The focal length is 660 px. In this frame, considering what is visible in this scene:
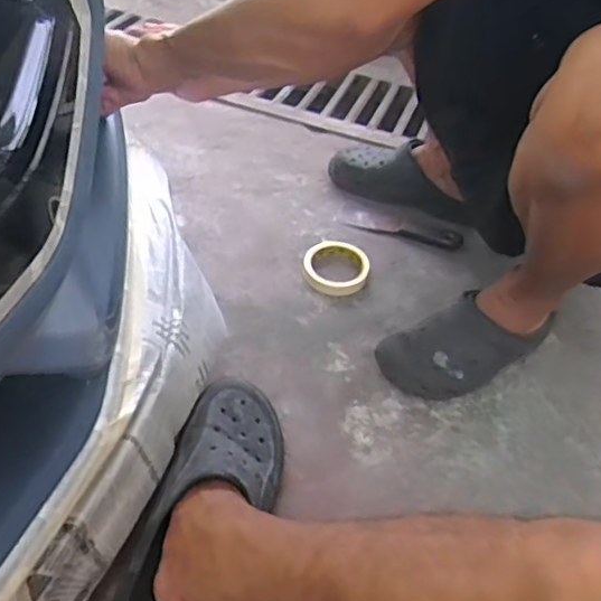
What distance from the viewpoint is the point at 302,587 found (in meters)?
0.494

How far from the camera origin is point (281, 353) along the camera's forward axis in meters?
0.859

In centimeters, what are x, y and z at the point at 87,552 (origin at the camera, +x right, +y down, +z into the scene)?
(-18.1, 21.5, 55.0)

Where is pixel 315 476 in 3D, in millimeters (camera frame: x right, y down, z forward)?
(16, 196, 733)

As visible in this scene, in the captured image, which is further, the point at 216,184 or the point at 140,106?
the point at 140,106

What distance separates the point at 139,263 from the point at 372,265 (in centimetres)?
41.1

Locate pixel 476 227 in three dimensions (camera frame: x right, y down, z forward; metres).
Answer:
(0.254, -0.105, 0.966)

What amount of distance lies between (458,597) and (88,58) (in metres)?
0.407

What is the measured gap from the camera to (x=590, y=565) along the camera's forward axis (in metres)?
0.381

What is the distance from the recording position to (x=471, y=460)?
78.3cm

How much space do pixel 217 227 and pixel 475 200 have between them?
1.243 ft

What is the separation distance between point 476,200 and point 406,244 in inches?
5.49

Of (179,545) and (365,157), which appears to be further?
(365,157)

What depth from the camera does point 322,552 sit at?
503 millimetres

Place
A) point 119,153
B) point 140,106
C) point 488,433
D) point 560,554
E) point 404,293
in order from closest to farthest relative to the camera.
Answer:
point 560,554 → point 119,153 → point 488,433 → point 404,293 → point 140,106

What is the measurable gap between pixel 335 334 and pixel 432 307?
0.517 feet

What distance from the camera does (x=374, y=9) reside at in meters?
0.520

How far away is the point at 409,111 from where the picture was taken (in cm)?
129.2

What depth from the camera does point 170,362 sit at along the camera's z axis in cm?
63.1

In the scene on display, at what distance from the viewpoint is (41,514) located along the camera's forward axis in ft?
1.548

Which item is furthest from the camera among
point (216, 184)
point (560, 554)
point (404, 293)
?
point (216, 184)

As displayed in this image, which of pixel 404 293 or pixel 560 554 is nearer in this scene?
pixel 560 554

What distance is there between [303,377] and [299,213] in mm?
321
